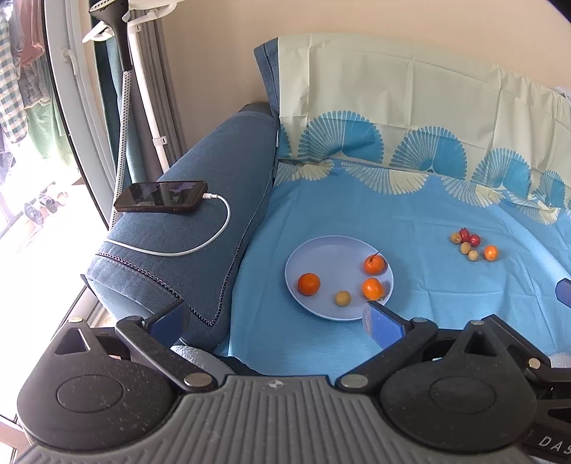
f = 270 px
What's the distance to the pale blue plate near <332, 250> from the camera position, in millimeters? 526mm from the camera.
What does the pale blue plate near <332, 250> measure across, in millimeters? Around 201mm across.
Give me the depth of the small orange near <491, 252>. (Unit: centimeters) I'd estimate 46.8cm.
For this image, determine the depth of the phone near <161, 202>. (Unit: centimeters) The camera is 39.5cm from the phone near <161, 202>.
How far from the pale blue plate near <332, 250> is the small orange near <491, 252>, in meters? The distance is about 0.388m.
